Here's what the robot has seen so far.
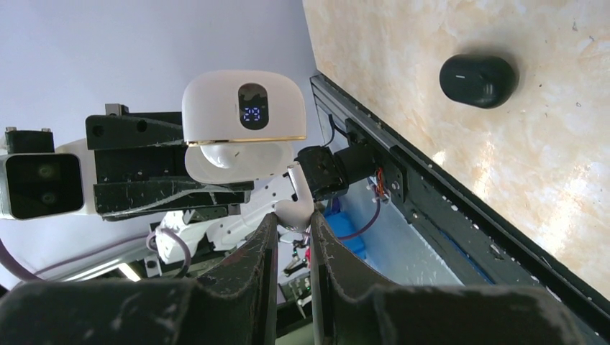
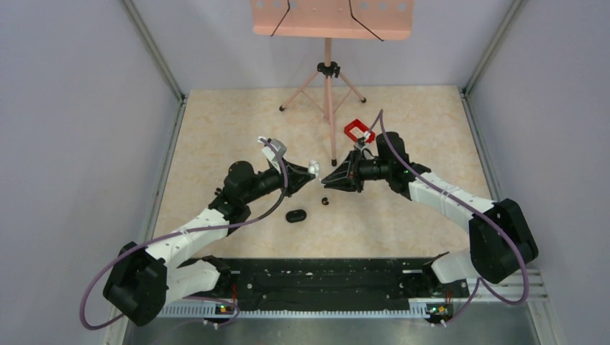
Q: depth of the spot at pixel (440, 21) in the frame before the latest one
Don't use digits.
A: twenty-seven centimetres
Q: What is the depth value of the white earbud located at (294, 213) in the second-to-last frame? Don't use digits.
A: fourteen centimetres
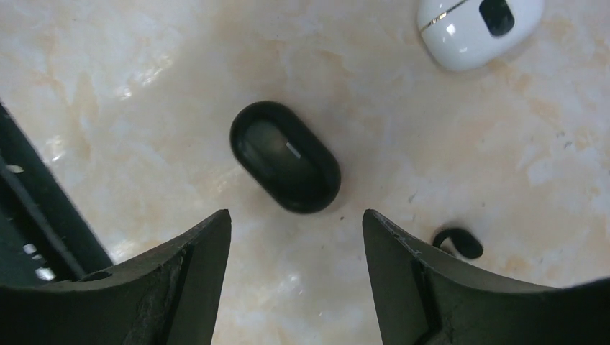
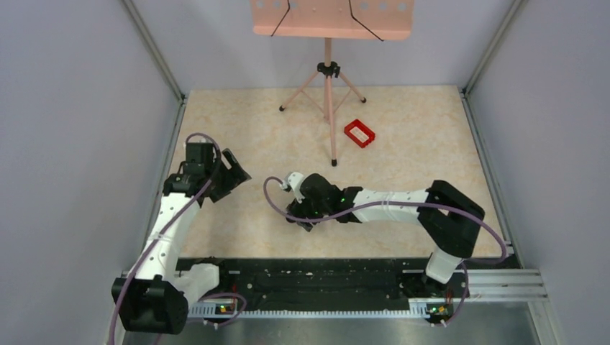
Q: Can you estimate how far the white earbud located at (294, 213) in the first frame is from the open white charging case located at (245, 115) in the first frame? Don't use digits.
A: five centimetres
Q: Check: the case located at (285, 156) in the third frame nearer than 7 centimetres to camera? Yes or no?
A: no
